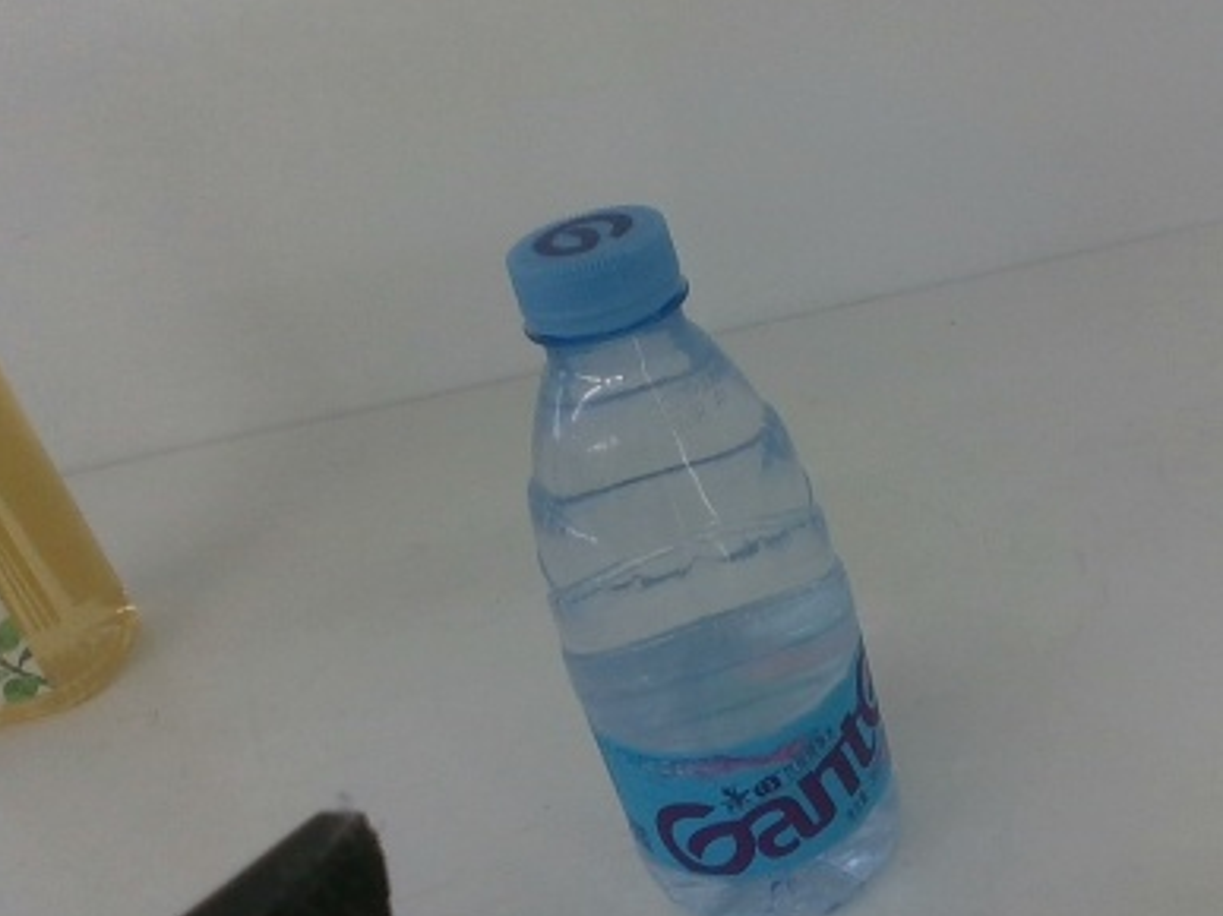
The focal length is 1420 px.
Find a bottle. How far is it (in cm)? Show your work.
Pixel: (696, 576)
Endpoints: (550, 605), (825, 532)
Size in pixels = sqrt((825 - 550)**2 + (605 - 532)**2) = 285 px
Actual size ~ 6.0 cm
Depth = focal length * actual size / size in pixels = 1420 * 6.0 / 285 = 29.9 cm
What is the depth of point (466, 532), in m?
0.537
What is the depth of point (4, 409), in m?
0.463
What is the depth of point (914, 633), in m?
0.416
